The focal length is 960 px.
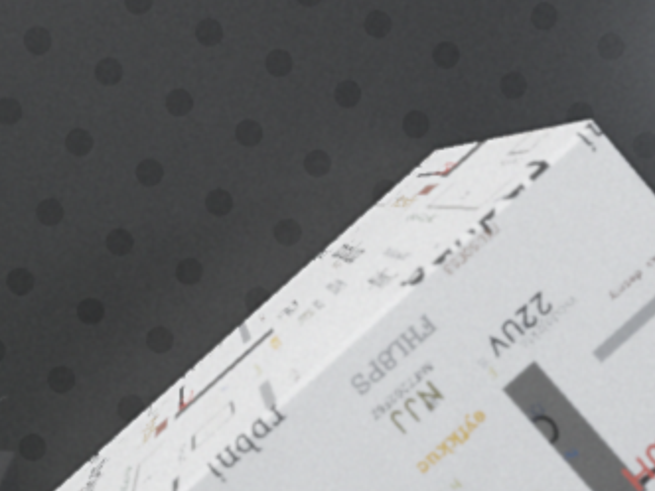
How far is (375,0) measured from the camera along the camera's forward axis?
210 mm

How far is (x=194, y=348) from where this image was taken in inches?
8.19

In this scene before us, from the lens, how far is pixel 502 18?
21.4cm

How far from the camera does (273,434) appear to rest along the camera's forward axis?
12.7 cm

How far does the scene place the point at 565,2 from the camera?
0.216 metres

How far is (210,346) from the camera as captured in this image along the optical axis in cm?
20.8

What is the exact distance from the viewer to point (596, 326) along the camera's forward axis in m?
0.132

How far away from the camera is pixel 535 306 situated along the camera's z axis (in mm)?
131
